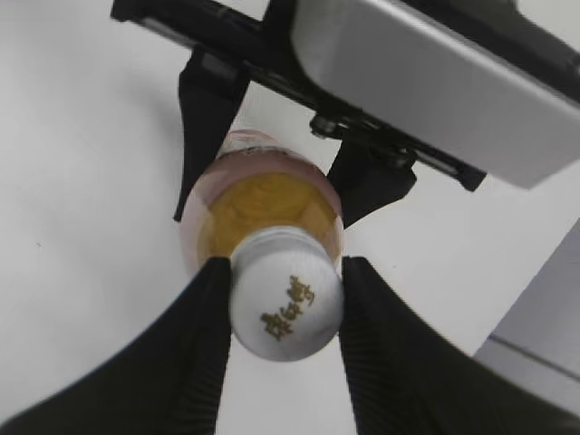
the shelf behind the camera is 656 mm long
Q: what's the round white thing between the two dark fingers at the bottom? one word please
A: ball
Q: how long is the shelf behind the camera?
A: the shelf is 656 mm long.
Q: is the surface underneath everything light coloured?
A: yes, it's pale
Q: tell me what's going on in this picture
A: a white ball with brownish markings sits between two dark gripper fingers at the bottom. just behind it is a round pinkish cup-like thing with a yellow-orange inside, between the black fingers of another gripper that comes in from the top. it's all over a pale surface.
